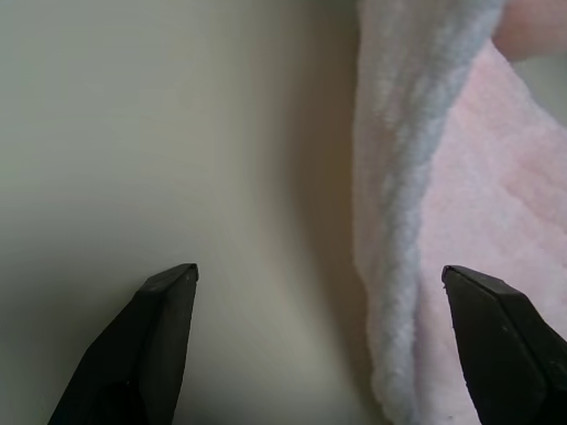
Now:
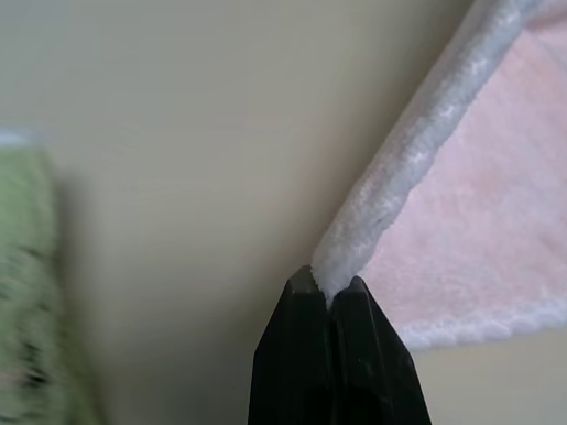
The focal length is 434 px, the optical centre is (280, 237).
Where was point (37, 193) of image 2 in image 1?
out of view
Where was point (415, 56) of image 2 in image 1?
[291, 10]
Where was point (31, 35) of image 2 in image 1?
out of view
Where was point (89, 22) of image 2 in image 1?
out of view
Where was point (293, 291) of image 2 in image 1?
on the gripper
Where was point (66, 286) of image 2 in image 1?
out of view
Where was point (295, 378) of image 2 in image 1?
on the gripper
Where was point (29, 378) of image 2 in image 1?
out of view
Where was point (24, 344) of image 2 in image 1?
out of view
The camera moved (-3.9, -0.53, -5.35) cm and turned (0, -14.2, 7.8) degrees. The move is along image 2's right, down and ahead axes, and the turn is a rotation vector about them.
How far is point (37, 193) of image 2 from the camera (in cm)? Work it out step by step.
Same point in image 1: out of view, so can't triangulate
Estimated depth ≈ 15.3 cm
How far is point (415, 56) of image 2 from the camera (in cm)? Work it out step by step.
Same point in image 1: (291, 10)
Lens distortion: small
Without the rotation = (291, 10) rotated by (0, 14.2, -7.8) degrees = (369, -3)
Disparity in y = -3 − 56 = -59 px
Pixels from centre = -3 − 237 = -240 px
Depth = (focal length × move down − pixels from centre × move ahead) ÷ disparity = (434 × (-0.53) − (-240) × (-5.35)) ÷ (-59) = (-230.02 − 1284) ÷ (-59) = -1514.02 ÷ (-59) = 25.7 cm
